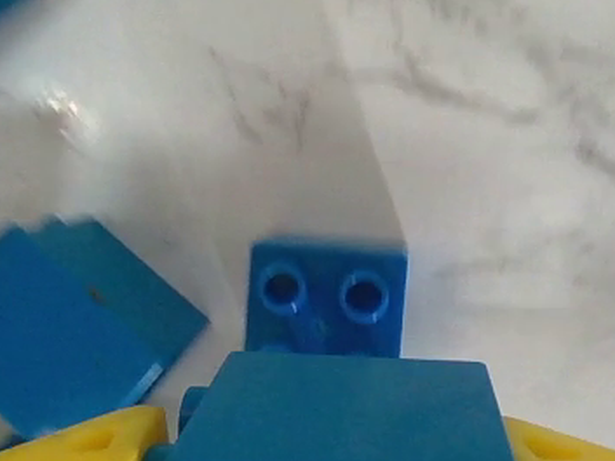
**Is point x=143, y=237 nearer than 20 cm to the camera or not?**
yes

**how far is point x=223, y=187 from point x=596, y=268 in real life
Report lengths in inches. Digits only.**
3.3

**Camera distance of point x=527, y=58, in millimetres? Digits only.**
144

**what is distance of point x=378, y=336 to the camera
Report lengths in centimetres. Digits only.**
13.5

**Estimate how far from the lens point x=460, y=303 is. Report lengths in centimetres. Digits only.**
15.2

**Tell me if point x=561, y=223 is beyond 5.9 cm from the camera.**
yes

